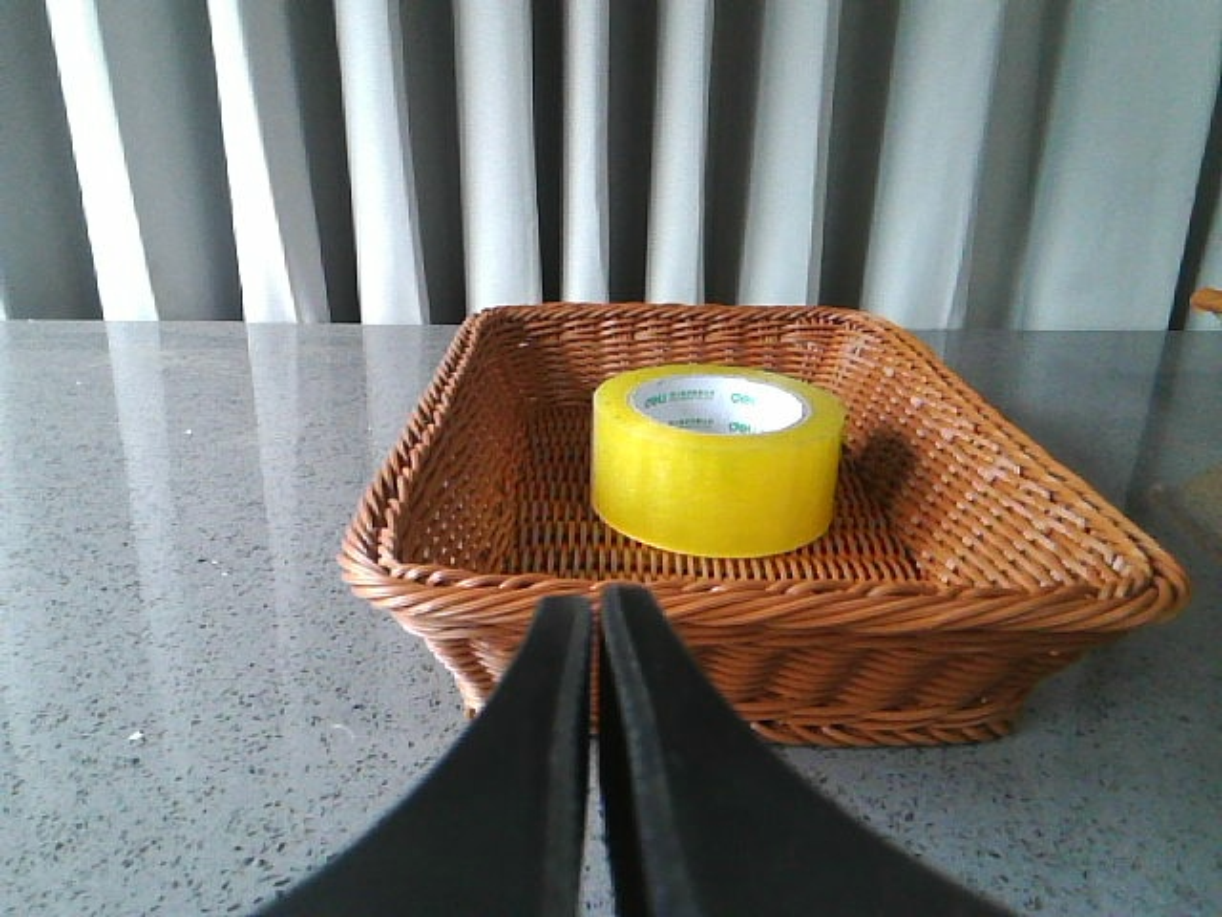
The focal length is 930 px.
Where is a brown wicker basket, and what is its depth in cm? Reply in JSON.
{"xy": [764, 621], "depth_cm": 25.0}
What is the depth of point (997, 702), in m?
0.29
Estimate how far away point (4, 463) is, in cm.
49.4
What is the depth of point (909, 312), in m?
0.79
